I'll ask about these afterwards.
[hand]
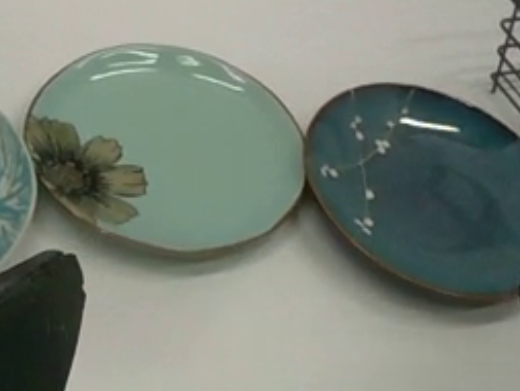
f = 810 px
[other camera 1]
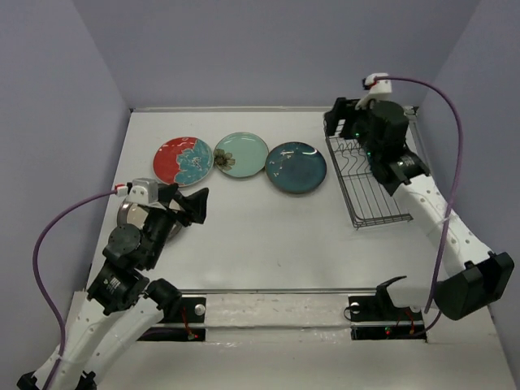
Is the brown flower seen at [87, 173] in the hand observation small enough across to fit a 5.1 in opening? Yes
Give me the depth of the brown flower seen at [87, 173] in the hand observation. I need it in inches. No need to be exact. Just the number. 21
